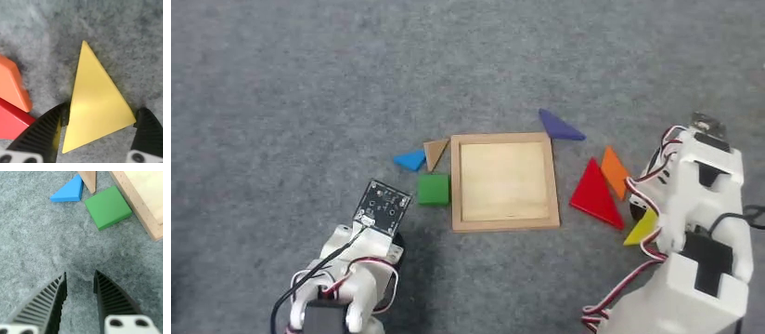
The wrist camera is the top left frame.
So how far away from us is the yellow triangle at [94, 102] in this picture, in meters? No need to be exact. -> 0.11 m.
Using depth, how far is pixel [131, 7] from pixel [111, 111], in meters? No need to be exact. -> 0.07 m.
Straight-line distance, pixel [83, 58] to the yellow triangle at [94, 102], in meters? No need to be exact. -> 0.03 m.
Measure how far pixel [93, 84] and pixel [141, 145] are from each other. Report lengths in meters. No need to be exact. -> 0.04 m.
